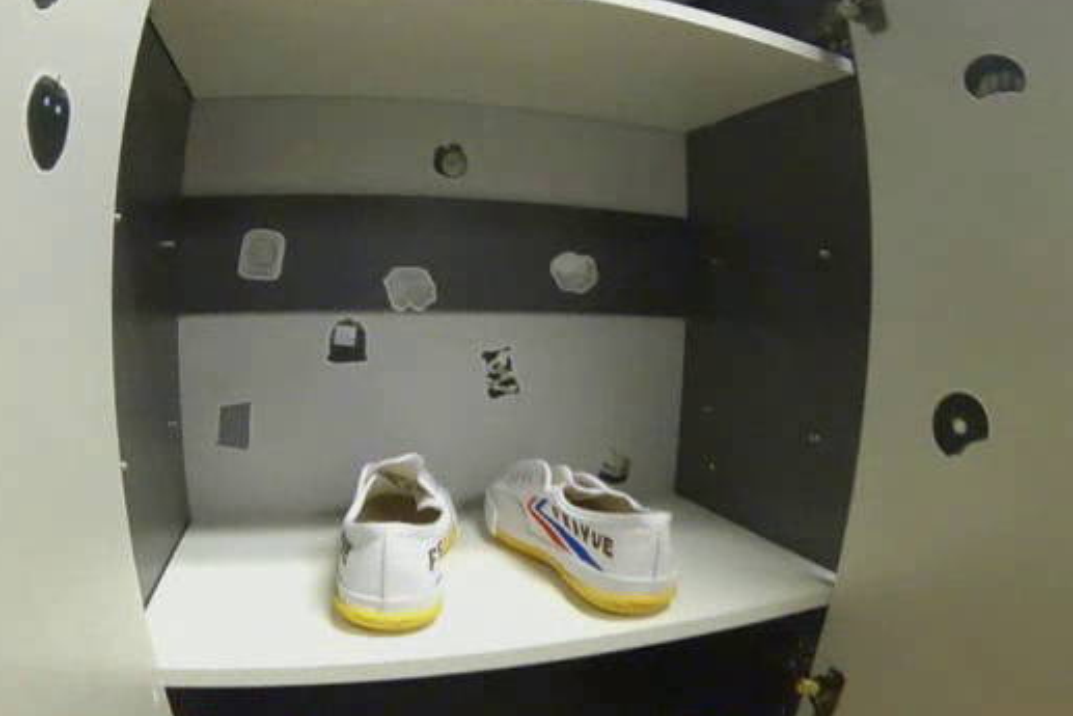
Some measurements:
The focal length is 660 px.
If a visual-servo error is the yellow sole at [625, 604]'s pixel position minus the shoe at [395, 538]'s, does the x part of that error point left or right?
right
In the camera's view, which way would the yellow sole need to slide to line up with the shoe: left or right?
left
